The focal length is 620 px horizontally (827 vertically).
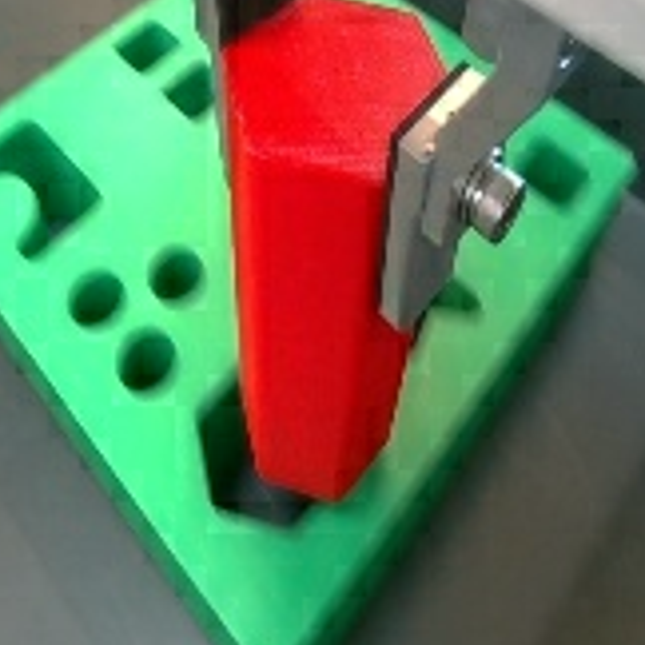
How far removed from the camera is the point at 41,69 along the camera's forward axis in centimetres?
37.5

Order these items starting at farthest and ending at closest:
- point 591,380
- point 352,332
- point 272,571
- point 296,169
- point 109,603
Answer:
point 591,380, point 109,603, point 272,571, point 352,332, point 296,169

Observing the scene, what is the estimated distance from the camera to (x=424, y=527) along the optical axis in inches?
9.88

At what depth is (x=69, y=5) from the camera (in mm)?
406

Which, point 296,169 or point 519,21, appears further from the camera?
point 296,169

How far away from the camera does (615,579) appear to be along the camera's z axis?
227 millimetres

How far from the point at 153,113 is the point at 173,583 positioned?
0.521 feet

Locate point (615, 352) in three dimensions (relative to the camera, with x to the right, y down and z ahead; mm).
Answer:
(135, 11, 294)

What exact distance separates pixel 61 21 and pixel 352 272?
35.2cm

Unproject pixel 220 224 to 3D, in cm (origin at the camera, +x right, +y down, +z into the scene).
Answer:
(-4.2, -3.0, 25.5)

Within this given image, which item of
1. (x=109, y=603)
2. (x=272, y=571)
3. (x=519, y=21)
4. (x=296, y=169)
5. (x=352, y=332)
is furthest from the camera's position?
(x=109, y=603)

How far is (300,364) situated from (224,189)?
13.3cm

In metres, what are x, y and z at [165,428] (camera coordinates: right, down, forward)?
(-0.054, 0.027, 0.212)

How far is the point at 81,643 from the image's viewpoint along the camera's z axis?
0.224 meters

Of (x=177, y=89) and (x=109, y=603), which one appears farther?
(x=177, y=89)

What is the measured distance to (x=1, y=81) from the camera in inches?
14.56

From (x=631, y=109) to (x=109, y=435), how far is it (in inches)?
10.98

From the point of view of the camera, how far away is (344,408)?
6.07 inches

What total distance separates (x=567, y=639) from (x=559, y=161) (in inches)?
6.08

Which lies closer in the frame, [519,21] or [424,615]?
[519,21]

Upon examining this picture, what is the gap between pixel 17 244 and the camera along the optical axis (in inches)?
9.79

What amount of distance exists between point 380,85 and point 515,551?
17.2 centimetres

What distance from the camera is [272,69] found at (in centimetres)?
12.8
